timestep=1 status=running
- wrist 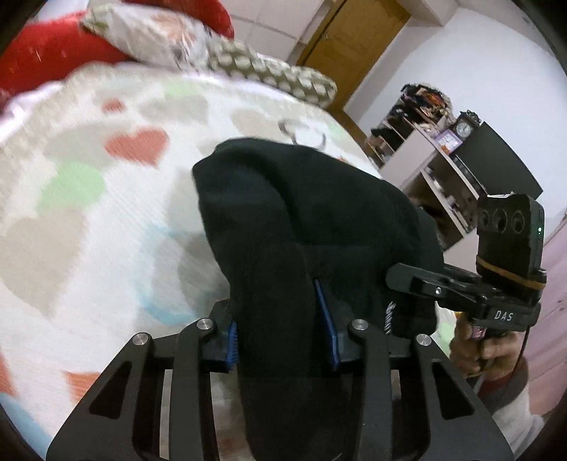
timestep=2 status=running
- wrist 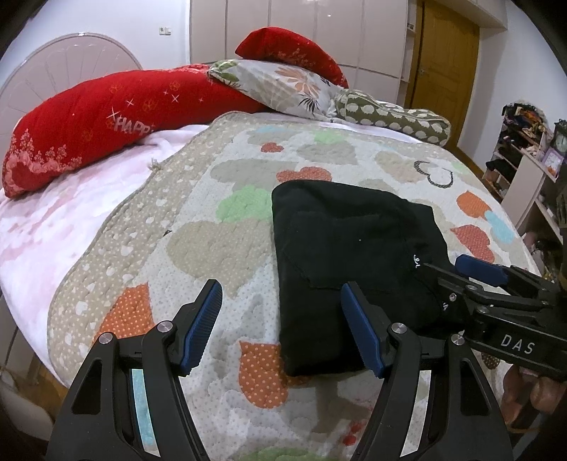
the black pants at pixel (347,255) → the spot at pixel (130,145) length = 64.8cm
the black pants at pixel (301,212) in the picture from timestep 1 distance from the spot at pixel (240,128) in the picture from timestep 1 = 30.2cm
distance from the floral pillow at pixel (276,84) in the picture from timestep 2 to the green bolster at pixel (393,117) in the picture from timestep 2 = 38.6cm
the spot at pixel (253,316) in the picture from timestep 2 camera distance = 17.8cm
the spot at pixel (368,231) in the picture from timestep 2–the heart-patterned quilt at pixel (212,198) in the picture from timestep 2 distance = 21.5cm
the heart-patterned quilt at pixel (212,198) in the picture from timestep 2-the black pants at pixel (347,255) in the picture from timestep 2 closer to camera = the black pants
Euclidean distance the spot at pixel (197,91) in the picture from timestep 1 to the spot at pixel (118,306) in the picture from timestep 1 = 41.5cm
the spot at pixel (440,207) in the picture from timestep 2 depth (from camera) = 31.0cm
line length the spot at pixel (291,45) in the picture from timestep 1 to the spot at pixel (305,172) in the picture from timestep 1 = 218.1cm
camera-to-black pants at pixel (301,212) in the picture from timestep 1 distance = 11.6cm
